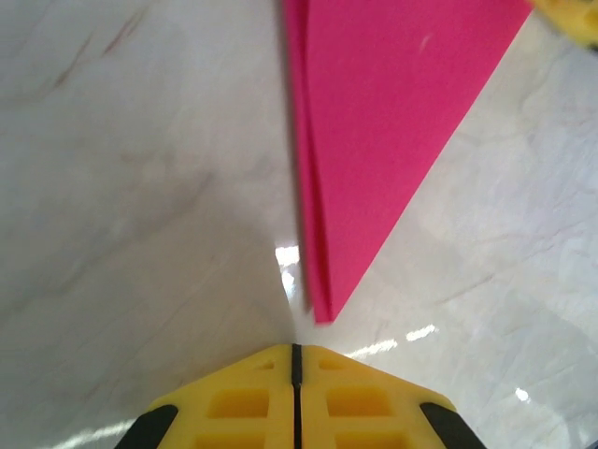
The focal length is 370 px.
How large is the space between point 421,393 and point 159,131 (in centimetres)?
6.5

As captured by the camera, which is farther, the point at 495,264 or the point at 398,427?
the point at 495,264

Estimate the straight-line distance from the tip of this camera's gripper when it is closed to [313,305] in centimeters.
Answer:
1.6

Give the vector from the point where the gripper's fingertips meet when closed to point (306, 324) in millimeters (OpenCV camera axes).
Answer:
(2, -10, 1)

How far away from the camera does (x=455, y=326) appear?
0.412 ft

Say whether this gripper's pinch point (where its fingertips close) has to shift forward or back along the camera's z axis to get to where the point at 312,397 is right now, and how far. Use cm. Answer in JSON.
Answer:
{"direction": "back", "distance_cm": 2.8}

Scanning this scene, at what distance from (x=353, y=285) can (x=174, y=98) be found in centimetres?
6.1

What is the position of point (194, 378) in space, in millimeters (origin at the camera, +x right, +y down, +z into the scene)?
(-23, 35, 83)

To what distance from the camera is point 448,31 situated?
0.082m

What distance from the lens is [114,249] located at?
0.066 m

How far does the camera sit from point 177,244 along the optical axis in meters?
0.071

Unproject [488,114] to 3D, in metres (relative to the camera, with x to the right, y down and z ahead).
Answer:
(0.053, -0.030, 0.099)

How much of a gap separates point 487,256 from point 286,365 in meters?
0.081

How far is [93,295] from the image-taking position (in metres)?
0.067

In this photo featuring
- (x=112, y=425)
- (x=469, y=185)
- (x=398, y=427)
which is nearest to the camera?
(x=398, y=427)

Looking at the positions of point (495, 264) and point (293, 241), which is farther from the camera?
point (495, 264)

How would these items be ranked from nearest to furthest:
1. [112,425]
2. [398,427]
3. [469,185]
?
[398,427]
[112,425]
[469,185]

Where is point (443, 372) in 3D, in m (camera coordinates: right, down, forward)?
(0.054, 0.053, 0.132)

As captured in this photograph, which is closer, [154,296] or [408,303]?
[154,296]

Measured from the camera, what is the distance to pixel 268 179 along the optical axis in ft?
0.247

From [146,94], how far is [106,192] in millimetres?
18

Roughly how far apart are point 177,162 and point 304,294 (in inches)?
1.72

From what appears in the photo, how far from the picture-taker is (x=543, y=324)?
6.16 inches

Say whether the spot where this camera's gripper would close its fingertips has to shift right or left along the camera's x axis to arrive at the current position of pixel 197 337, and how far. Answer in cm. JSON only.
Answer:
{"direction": "left", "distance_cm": 2.2}

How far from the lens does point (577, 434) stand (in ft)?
0.750

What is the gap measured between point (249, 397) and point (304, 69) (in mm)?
64

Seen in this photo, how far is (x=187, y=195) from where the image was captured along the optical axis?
69 mm
